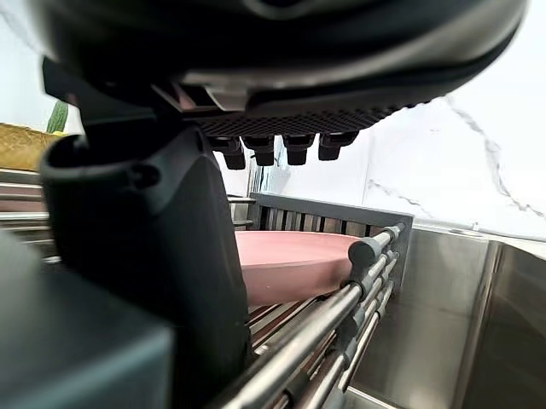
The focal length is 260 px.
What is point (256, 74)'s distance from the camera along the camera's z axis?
50 mm

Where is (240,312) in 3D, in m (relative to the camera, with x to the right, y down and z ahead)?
(-0.009, 0.025, 0.063)

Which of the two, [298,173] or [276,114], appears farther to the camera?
[298,173]

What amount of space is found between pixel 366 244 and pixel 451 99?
0.38 meters

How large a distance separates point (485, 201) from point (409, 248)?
19.1 cm

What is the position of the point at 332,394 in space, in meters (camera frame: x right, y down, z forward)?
(0.019, 0.064, 0.090)

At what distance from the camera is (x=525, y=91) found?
12.98 inches

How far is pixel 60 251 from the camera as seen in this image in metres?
0.04

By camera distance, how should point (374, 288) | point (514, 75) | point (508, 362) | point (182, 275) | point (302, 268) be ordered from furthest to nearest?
1. point (514, 75)
2. point (508, 362)
3. point (374, 288)
4. point (302, 268)
5. point (182, 275)

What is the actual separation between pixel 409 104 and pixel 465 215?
37.3cm

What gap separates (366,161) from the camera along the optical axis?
1.395 feet

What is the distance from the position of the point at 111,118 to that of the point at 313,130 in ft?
0.18

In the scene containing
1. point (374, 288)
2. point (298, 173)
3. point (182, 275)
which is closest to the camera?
point (182, 275)

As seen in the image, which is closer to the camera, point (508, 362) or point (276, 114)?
point (276, 114)

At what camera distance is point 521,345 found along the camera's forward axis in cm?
19.1

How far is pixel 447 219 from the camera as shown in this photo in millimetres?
369

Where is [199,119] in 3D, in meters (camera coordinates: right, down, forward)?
(-0.019, -0.022, 0.064)

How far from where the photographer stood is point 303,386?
7.8cm

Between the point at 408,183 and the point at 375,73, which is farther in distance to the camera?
the point at 408,183

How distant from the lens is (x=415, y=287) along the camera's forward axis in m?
0.24

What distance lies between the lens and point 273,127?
0.08 meters

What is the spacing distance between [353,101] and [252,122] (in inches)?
1.05

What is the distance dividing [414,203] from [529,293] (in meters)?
0.22
